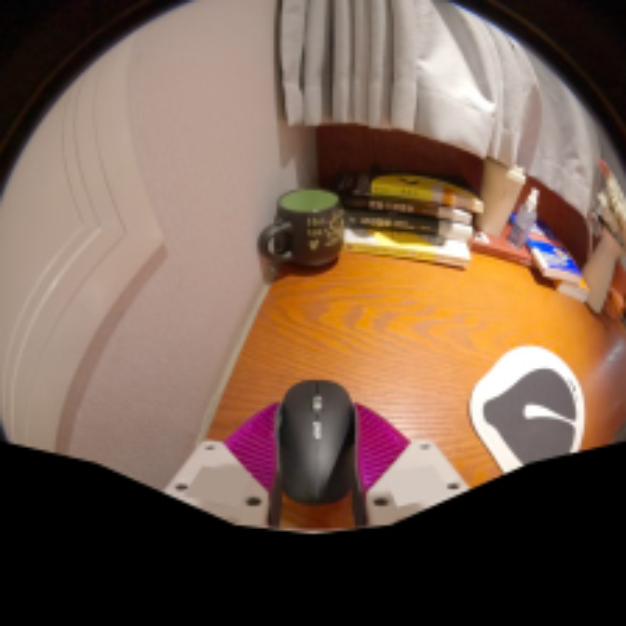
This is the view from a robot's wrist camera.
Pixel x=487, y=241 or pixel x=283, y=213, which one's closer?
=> pixel x=283, y=213
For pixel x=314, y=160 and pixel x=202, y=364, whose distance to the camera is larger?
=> pixel x=314, y=160
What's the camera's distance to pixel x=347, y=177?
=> approx. 42.5 cm
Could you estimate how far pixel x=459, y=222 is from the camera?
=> approx. 32.8 cm
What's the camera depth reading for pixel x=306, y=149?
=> approx. 38.5 cm
